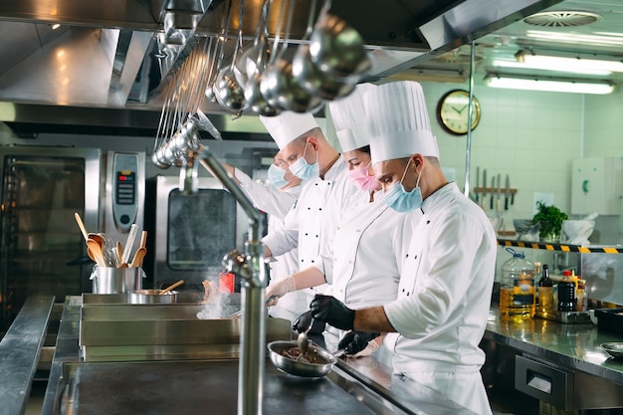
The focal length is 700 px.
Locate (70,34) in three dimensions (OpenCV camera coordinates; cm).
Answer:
(-160, -115, 467)

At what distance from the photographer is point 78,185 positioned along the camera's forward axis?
16.1 ft

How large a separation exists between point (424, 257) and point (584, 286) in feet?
6.35

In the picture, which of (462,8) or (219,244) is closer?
(462,8)

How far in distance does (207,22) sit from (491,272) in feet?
4.02

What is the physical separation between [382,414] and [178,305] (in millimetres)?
1107

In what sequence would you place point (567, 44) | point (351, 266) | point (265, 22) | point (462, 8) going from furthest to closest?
point (567, 44) → point (351, 266) → point (462, 8) → point (265, 22)

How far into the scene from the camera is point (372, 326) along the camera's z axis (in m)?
2.05

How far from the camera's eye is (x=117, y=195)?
193 inches

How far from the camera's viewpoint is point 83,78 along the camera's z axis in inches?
185

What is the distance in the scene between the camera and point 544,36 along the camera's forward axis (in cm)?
634

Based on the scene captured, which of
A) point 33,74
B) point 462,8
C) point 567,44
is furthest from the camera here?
point 567,44

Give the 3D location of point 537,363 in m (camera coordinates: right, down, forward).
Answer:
(1.00, 0.69, 3.11)

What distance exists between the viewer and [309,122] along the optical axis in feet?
11.8

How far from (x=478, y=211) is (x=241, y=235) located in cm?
296

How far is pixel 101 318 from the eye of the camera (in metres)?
2.26

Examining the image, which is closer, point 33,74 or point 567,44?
point 33,74

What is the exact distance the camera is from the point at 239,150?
5.27m

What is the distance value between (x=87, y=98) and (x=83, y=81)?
0.12m

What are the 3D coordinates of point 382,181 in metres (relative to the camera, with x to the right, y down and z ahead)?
(0.25, -0.09, 2.52)

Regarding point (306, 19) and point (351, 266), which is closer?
point (306, 19)

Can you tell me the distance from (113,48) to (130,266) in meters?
1.00

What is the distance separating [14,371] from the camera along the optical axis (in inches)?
72.1
